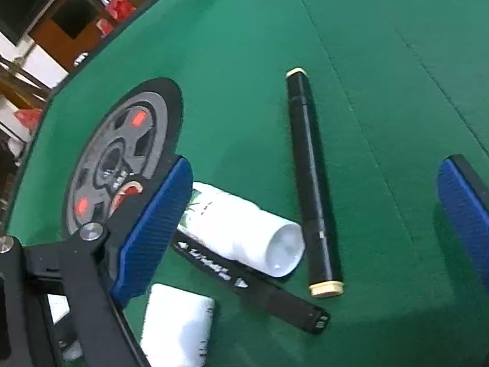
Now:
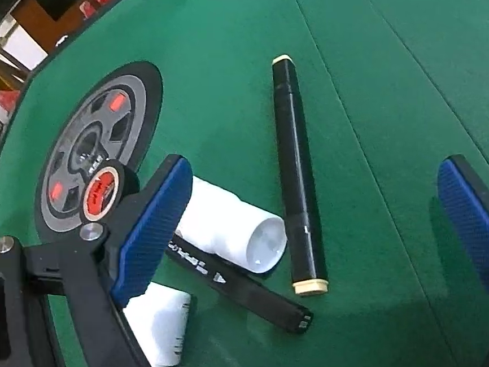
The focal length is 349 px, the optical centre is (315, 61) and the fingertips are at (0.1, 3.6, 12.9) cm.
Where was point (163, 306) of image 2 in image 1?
[188, 311]
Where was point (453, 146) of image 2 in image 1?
[456, 146]
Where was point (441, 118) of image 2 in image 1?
[446, 119]
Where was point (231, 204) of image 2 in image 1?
[250, 212]
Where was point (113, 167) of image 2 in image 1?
[137, 181]
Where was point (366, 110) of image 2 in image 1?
[376, 116]
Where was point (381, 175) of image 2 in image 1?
[391, 178]
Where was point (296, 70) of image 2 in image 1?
[309, 82]
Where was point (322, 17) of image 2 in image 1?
[333, 28]
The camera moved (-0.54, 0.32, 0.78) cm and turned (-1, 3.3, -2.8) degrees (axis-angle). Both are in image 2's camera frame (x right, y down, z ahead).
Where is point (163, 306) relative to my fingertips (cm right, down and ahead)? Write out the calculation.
Match in image 1: (188, 311)
Lens distortion: too large to triangulate
Estimated depth ≈ 12.2 cm
Right of the camera ≈ -7.2 cm
Down from the camera ≈ 11.5 cm
From the fingertips = (right, down, depth) - fingertips = (-7.2, 11.5, 12.2) - (0.1, 3.6, 12.9) = (-7.3, 7.9, -0.7) cm
Would the fingertips close on that exact spot? no
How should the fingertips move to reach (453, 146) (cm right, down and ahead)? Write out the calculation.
Match in image 1: (456, 146)
Lens distortion: too large to triangulate
Estimated depth ≈ 14.6 cm
Right of the camera ≈ 6.3 cm
Down from the camera ≈ 3.9 cm
From the fingertips = (right, down, depth) - fingertips = (6.3, 3.9, 14.6) - (0.1, 3.6, 12.9) = (6.2, 0.3, 1.7) cm
Would the fingertips close on that exact spot? no
